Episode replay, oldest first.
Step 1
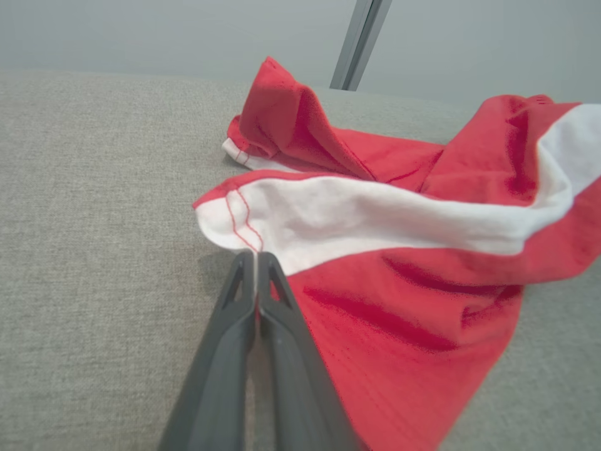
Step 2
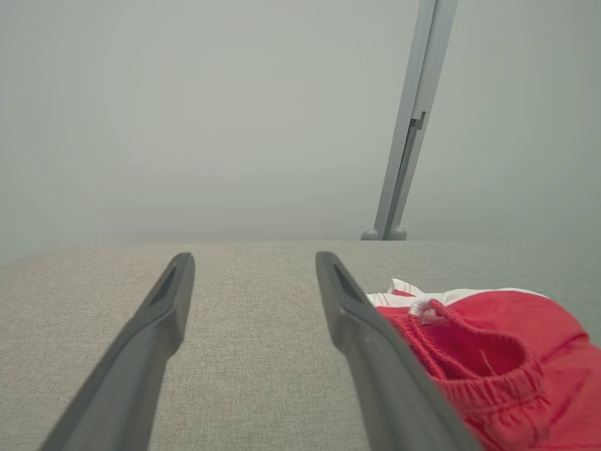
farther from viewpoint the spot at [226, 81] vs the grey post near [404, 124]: The grey post near [404, 124].
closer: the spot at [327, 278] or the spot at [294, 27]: The spot at [327, 278].
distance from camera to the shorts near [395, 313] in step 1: 12.1 centimeters.
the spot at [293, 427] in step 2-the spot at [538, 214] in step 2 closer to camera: The spot at [293, 427] in step 2.
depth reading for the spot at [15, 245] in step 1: 11.8 centimeters.
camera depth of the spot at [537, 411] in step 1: 13.3 centimeters.
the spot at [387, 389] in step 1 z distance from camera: 11.0 centimeters.
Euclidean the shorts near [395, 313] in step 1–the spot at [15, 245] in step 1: 16.2 centimeters.
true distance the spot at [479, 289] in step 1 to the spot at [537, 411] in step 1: 5.6 centimeters.
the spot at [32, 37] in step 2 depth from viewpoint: 48.4 centimeters.
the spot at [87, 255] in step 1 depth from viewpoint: 12.4 centimeters.
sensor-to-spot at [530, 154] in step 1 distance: 16.8 centimeters.
